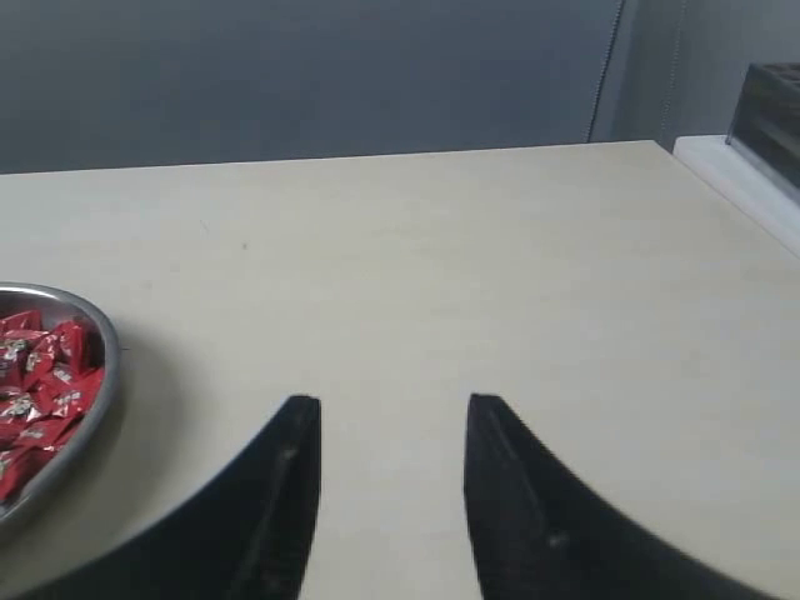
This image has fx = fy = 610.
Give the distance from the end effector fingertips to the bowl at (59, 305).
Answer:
It measures 0.355 meters.
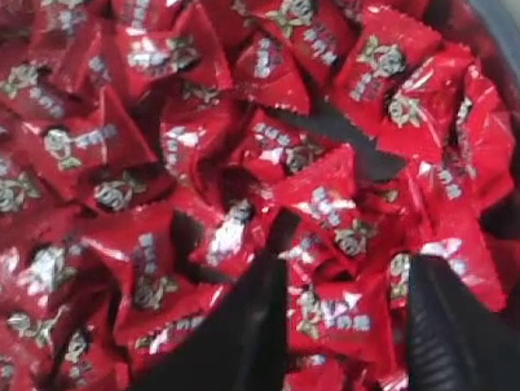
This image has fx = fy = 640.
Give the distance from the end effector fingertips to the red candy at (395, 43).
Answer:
It measures 0.106 meters.
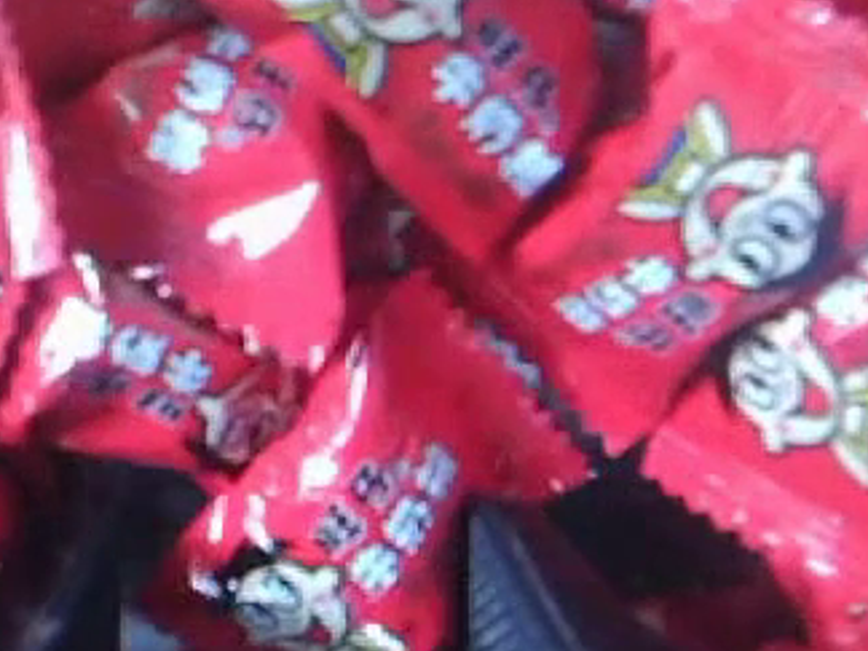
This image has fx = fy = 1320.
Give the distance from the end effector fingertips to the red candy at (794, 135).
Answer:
It measures 0.059 meters.
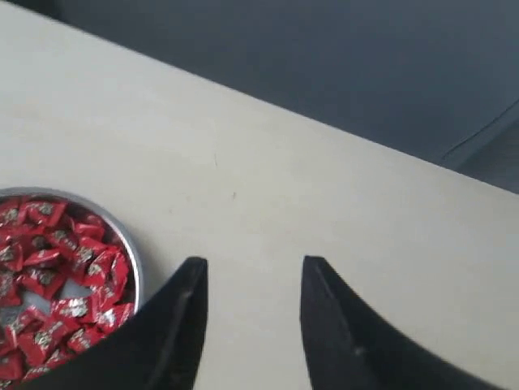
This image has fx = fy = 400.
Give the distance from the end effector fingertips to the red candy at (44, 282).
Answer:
It measures 0.346 meters.
